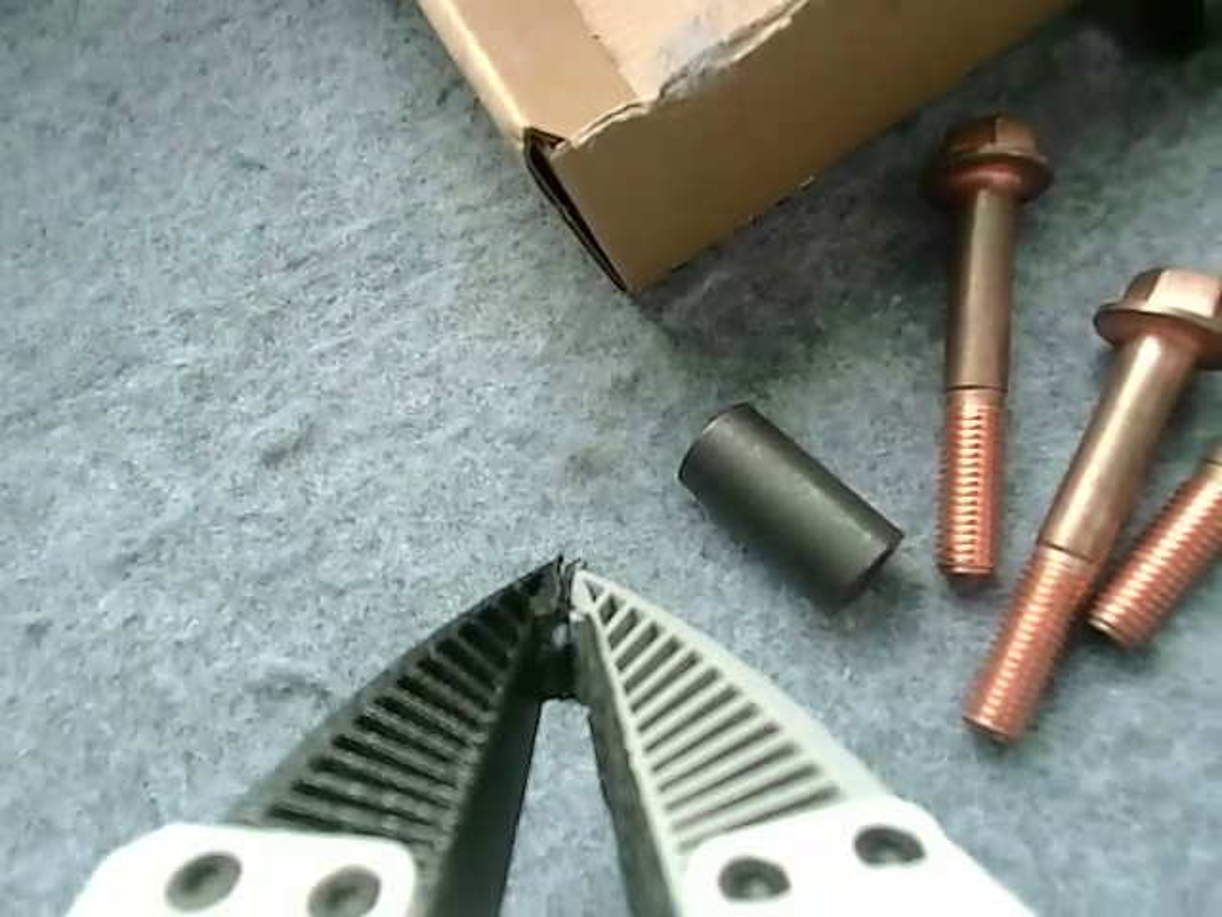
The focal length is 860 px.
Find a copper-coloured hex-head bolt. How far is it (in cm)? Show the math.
Location: (1165, 329)
Edges: (1031, 721), (1182, 272)
Size in pixels = √((1182 - 1031)² + (721 - 272)²) = 474 px
True size ≈ 7.0 cm
Depth = focal length × true size / size in pixels = 860 × 7.0 / 474 = 12.7 cm
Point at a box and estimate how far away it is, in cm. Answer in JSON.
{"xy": [663, 119], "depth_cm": 12.4}
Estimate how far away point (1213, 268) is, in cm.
13.9
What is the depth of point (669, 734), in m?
0.092
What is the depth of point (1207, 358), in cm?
12.6
